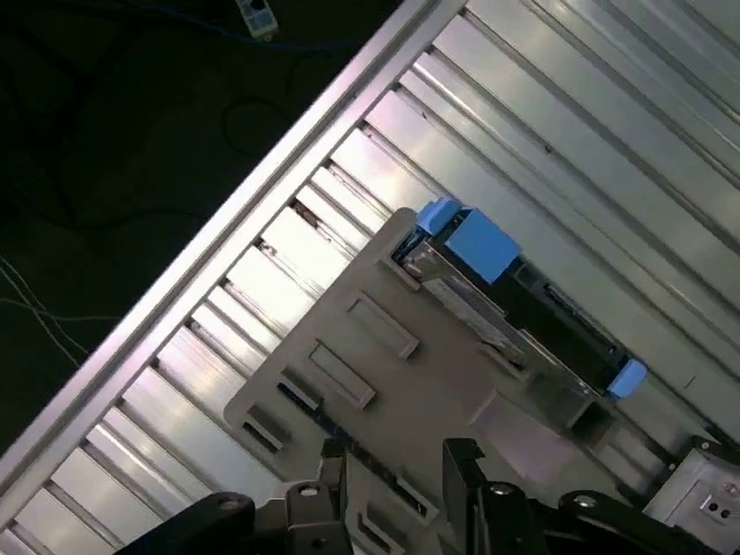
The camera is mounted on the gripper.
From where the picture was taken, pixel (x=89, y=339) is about 116 centimeters away.
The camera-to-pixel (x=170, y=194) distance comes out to 117 centimeters.
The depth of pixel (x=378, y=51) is 35 centimeters.
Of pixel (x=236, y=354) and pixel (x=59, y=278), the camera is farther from pixel (x=59, y=278).
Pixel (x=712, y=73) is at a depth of 35 centimeters.
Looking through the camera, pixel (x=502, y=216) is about 35 centimeters away.
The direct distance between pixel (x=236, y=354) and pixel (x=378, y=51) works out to 25 centimeters.
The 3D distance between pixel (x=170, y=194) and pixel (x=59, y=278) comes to 36 centimeters.
